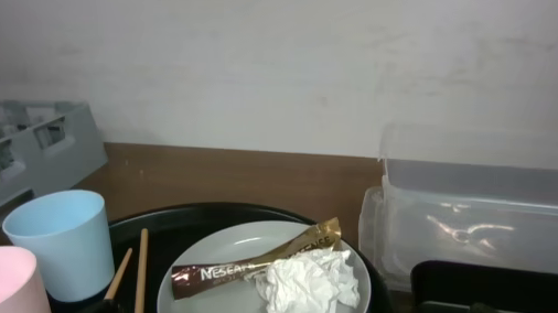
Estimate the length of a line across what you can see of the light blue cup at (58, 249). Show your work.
True size ≈ 10.1 cm
Edge pixels: (50, 194), (67, 301)
Apparent size = √((67 − 50)² + (301 − 194)²) = 108 px
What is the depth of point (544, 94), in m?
0.52
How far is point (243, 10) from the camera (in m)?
0.55
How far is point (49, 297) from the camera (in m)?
0.33
